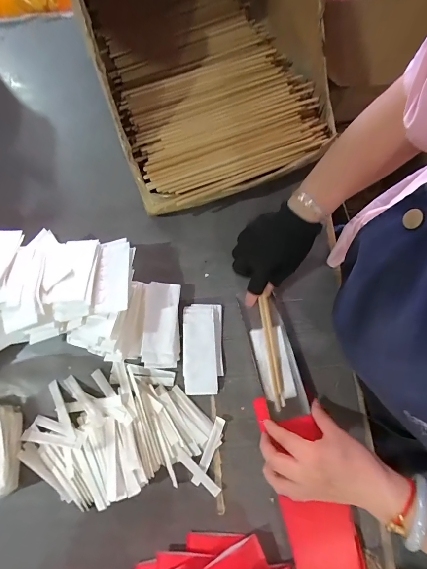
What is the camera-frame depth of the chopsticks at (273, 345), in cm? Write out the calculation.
Opposite edges: (263, 293), (281, 409)
Physical size parallel to the image plane ≈ 16.3 cm
Apparent size = √((281 - 263)² + (409 - 293)²) = 117 px
Focal length ≈ 310 px
Depth = focal length · physical size / apparent size = 310 · 16.3 / 117 = 43.2 cm
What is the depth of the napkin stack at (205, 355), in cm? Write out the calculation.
Opposite edges: (201, 304), (204, 395)
Physical size parallel to the image plane ≈ 13.0 cm
Apparent size = √((204 - 201)² + (395 - 304)²) = 91 px
Depth = focal length · physical size / apparent size = 310 · 13.0 / 91 = 44.3 cm
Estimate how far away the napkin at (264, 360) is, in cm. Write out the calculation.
Opposite edges: (255, 329), (273, 401)
Physical size parallel to the image plane ≈ 10.3 cm
Apparent size = √((273 - 255)² + (401 - 329)²) = 74 px
Depth = focal length · physical size / apparent size = 310 · 10.3 / 74 = 43.1 cm
